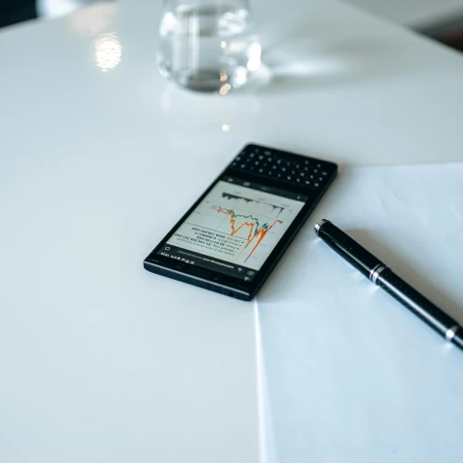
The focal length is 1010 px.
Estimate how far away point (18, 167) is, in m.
0.681
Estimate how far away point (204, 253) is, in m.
0.594
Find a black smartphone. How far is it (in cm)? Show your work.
Location: (243, 222)
Opposite edges: (174, 278), (322, 160)
Size in the image = √((322 − 174)² + (278 − 160)²) = 189 px
Real size ≈ 11.6 cm
Distance = focal length × real size ÷ size in the image = 1010 × 11.6 ÷ 189 = 62.0 cm
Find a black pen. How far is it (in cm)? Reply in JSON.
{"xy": [407, 294], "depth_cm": 56.6}
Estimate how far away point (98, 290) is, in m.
0.582
